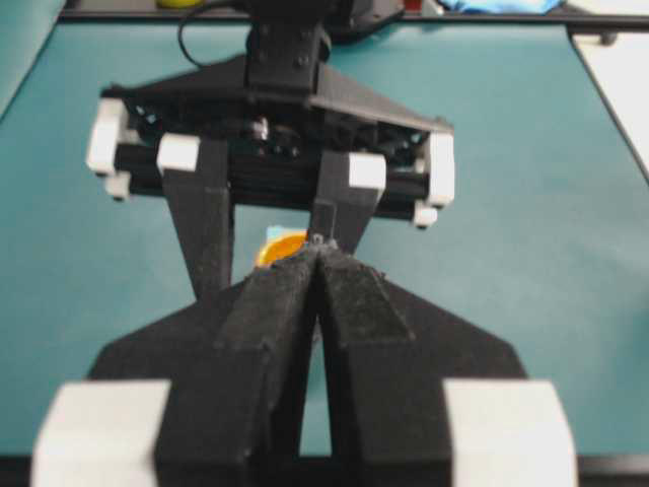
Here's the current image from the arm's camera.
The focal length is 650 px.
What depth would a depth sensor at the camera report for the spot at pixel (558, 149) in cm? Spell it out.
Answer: Sixty-three centimetres.
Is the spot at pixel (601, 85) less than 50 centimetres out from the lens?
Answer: No.
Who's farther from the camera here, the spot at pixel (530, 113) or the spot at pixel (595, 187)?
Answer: The spot at pixel (530, 113).
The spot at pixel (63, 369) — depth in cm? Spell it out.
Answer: Forty-four centimetres.
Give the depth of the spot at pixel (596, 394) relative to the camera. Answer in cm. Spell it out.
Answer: Forty-three centimetres.
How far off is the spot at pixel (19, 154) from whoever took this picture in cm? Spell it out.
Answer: Sixty-two centimetres.
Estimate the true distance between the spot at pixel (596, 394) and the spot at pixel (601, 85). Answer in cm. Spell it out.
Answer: Forty-three centimetres.
